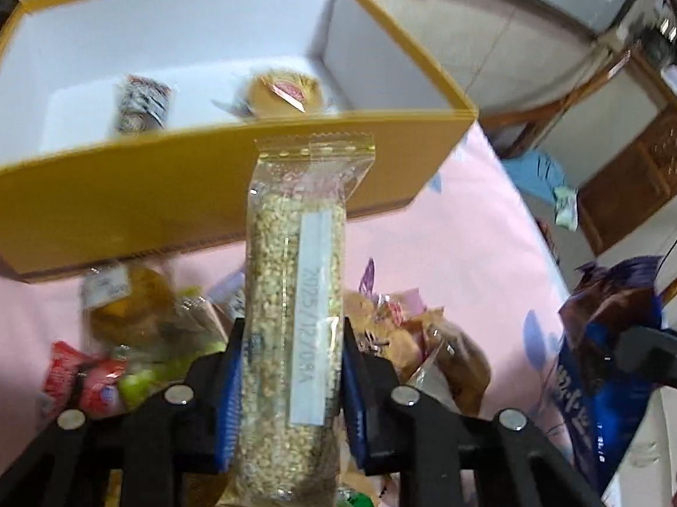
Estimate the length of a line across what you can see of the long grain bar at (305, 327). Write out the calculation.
Physical span: about 2.9 cm
Endpoints: (244, 321), (341, 332)
Apparent span = sqrt((341 - 244)^2 + (332 - 321)^2) = 98 px
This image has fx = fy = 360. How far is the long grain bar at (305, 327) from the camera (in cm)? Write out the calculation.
Depth = focal length * physical span / apparent span = 360 * 2.9 / 98 = 10.7 cm
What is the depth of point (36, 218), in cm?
16.2
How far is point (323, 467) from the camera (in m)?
0.087
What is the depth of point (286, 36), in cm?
36.2
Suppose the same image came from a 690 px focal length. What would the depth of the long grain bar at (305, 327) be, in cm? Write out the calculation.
Depth = focal length * physical span / apparent span = 690 * 2.9 / 98 = 20.4 cm
